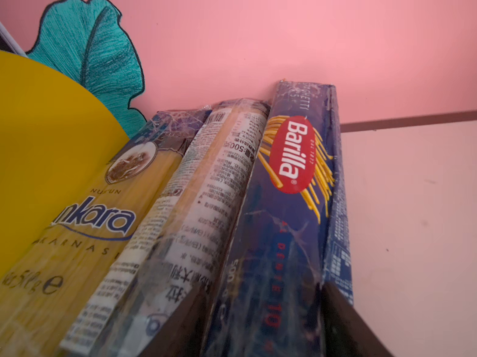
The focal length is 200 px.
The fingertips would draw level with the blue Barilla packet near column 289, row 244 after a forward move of 1.1 centimetres.
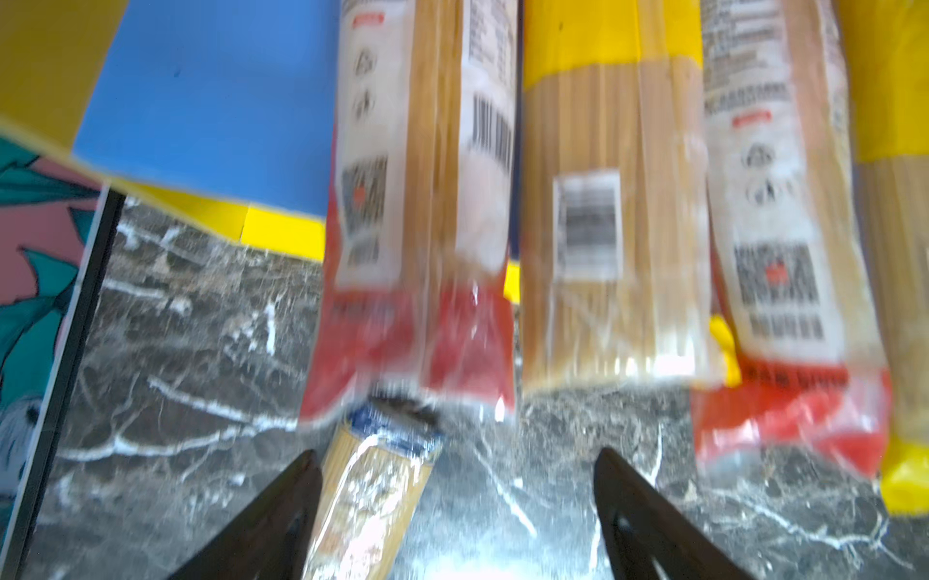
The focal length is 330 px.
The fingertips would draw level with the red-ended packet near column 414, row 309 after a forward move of 2.8 centimetres.
